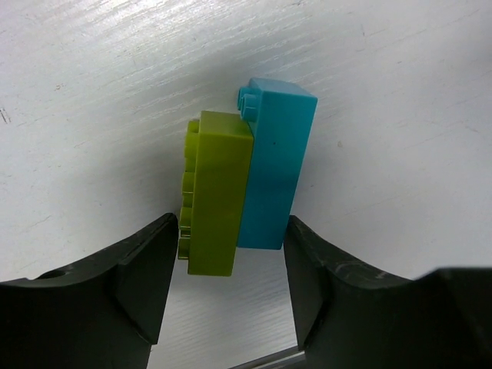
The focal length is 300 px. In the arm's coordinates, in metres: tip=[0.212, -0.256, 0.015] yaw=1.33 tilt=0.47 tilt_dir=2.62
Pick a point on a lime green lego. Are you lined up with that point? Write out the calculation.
Lime green lego: at (219, 138)
Where the gripper would land: (229, 221)
Gap right in the image ≈ -0.005 m
Gap up in the image ≈ 0.049 m
Image right, in the arm's axes = (cos(yaw), sin(yaw)) = (cos(1.33), sin(1.33)) = (0.238, 0.971)
Image up, in the arm's axes = (-sin(yaw), cos(yaw)) = (-0.971, 0.238)
Move = gap right × image right + gap up × image up = -0.005 × (0.238, 0.971) + 0.049 × (-0.971, 0.238) = (-0.049, 0.007) m
Target = tip + move = (0.212, -0.256) + (-0.049, 0.007) = (0.163, -0.249) m
Length of the move = √((-0.049)² + 0.007²) = 0.049 m
Lined up (within 0.02 m)? 0.049 ≥ 0.02, so no
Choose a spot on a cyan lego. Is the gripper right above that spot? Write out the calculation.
Cyan lego: at (277, 109)
Where the gripper would land: (229, 221)
Gap right in the image ≈ 0.015 m
Gap up in the image ≈ 0.059 m
Image right, in the arm's axes = (cos(yaw), sin(yaw)) = (cos(1.33), sin(1.33)) = (0.238, 0.971)
Image up, in the arm's axes = (-sin(yaw), cos(yaw)) = (-0.971, 0.238)
Move = gap right × image right + gap up × image up = 0.015 × (0.238, 0.971) + 0.059 × (-0.971, 0.238) = (-0.054, 0.029) m
Target = tip + move = (0.212, -0.256) + (-0.054, 0.029) = (0.158, -0.227) m
Length of the move = √((-0.054)² + 0.029²) = 0.061 m
Lined up (within 0.02 m)? 0.061 ≥ 0.02, so no
